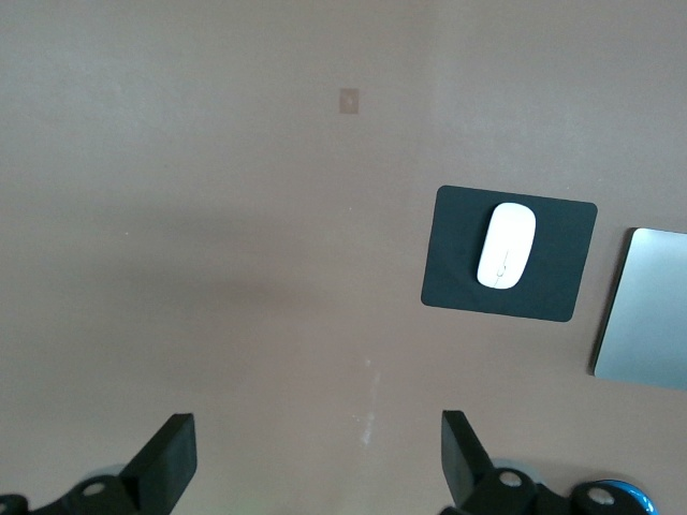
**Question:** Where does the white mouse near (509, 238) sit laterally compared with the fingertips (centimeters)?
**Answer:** 21.7 cm right

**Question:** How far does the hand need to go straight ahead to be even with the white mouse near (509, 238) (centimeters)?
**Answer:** About 37.3 cm

